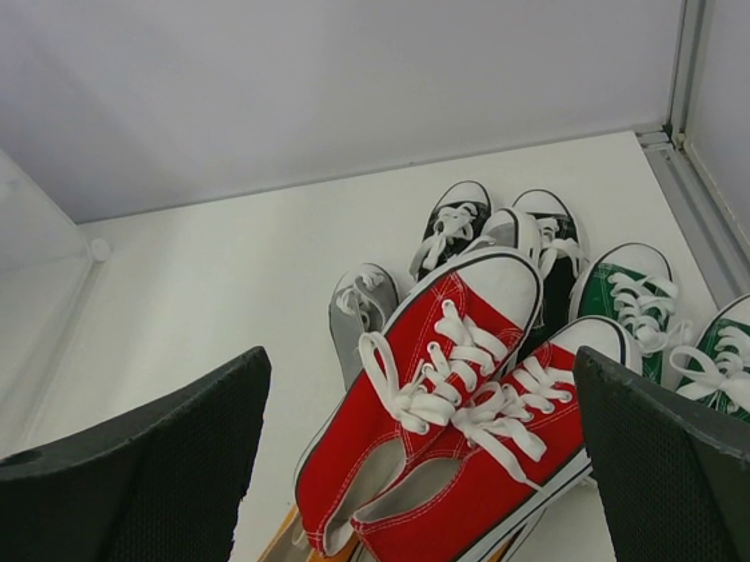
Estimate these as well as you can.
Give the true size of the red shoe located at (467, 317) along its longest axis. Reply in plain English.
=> The estimate for the length of the red shoe located at (467, 317) is 23.5 cm.
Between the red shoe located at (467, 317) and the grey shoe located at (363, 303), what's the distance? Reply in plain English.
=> distance from the red shoe located at (467, 317) to the grey shoe located at (363, 303) is roughly 16.6 cm
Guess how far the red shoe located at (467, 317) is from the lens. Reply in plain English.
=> The camera is separated from the red shoe located at (467, 317) by 37.8 cm.
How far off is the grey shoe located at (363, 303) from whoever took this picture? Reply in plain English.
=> The grey shoe located at (363, 303) sits 51.6 cm from the camera.
